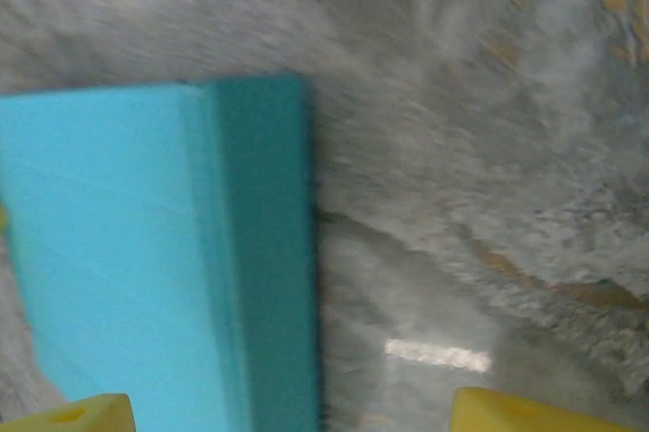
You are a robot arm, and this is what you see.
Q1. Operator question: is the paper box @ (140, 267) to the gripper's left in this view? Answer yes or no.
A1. yes

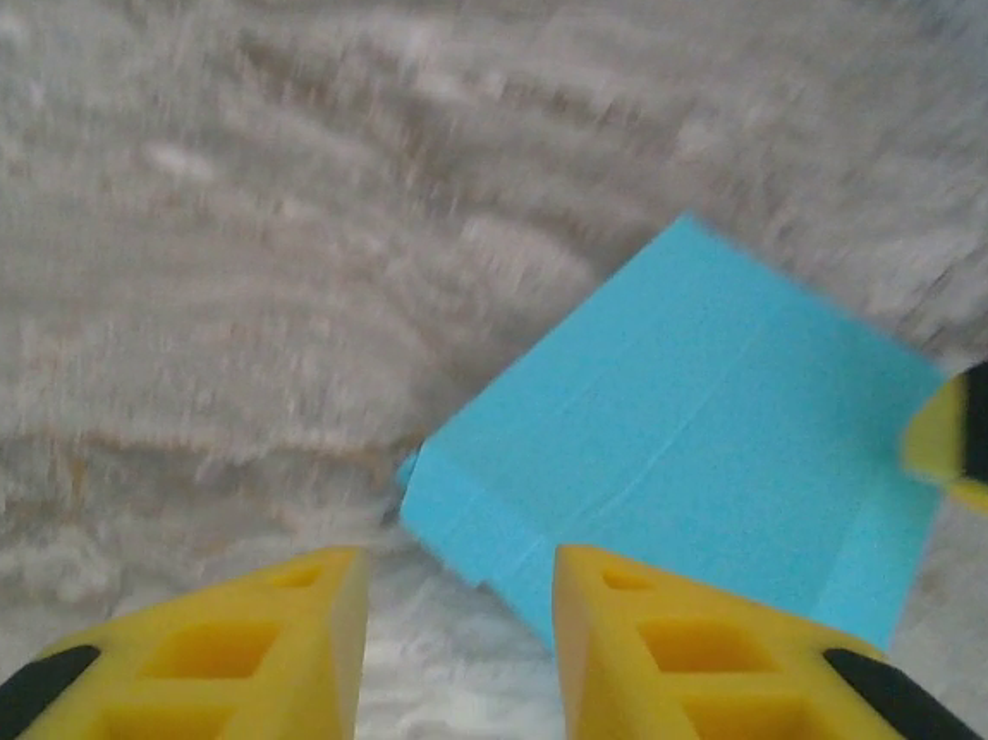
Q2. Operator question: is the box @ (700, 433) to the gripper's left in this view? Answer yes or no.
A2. no

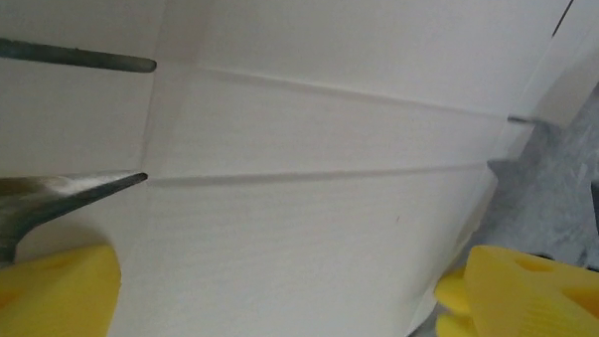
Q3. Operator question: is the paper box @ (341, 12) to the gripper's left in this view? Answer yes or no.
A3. no

